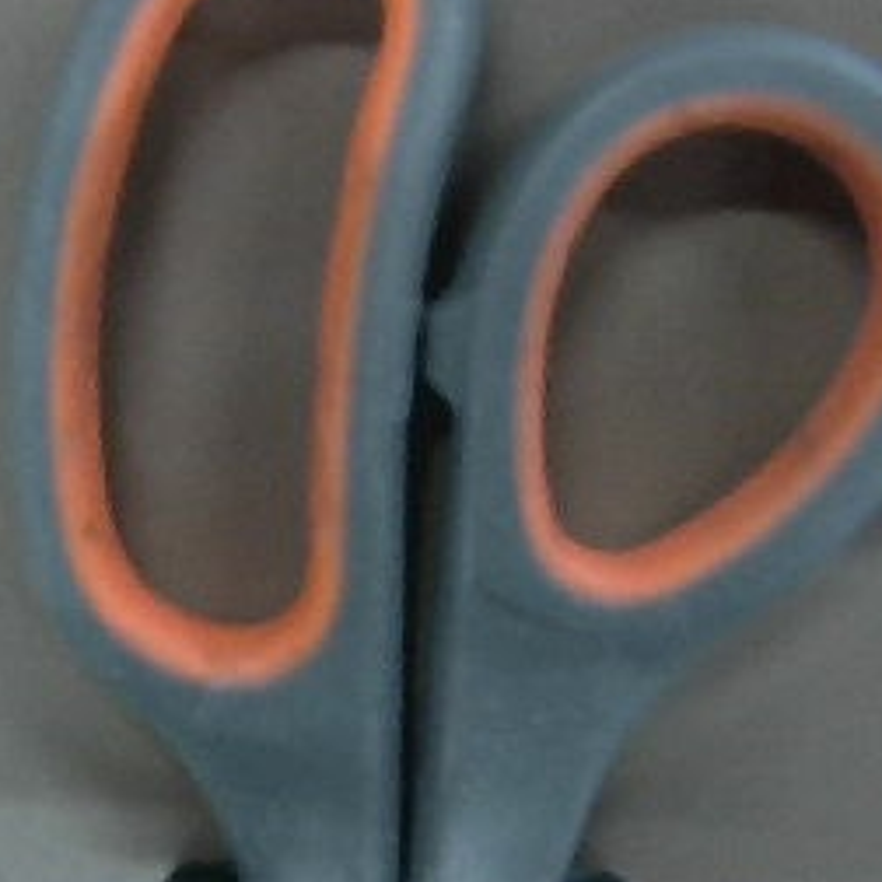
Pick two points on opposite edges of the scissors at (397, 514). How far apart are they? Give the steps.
Physical size ≈ 6.4 cm
Opposite edges: (21, 290), (670, 677)
Size in pixels = sqrt((670 - 21)^2 + (677 - 290)^2) = 756 px
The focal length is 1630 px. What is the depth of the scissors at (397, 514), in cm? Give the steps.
Distance = focal length * physical size / size in pixels = 1630 * 6.4 / 756 = 13.8 cm
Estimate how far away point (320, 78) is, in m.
0.139
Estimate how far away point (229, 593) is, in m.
0.145
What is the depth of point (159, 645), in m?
0.137
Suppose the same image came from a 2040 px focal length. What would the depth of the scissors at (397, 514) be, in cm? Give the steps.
Distance = focal length * physical size / size in pixels = 2040 * 6.4 / 756 = 17.3 cm
